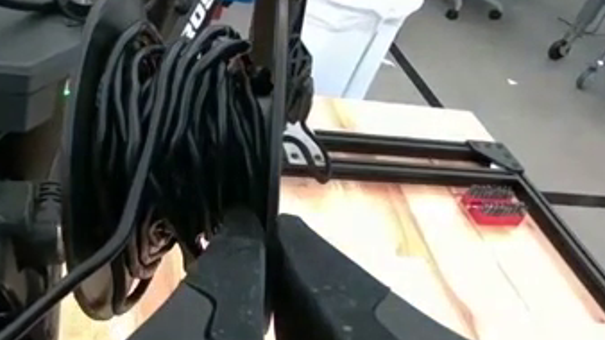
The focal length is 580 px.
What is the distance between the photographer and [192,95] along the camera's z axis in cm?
12.1

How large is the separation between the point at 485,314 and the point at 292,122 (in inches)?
11.29

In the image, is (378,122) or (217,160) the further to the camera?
(378,122)

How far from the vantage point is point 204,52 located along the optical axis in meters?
0.126

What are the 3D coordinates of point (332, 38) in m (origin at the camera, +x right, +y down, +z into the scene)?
(0.088, -0.421, 1.862)

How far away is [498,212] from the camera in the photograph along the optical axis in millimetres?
766

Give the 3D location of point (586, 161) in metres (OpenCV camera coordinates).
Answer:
(1.201, -0.041, 2.698)

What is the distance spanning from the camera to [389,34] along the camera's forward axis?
196.2 cm

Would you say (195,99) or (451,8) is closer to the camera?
(195,99)

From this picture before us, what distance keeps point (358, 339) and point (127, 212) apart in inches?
2.58

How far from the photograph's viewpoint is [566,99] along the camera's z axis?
3.148 meters

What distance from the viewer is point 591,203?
96.52 inches

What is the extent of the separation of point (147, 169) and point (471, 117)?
911 millimetres

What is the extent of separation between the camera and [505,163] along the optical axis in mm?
845

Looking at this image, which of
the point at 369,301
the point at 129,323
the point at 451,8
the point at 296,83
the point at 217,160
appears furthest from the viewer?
the point at 451,8

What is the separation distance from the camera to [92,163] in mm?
116

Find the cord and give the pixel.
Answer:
(174, 153)

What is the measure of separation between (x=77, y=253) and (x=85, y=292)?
0.010m
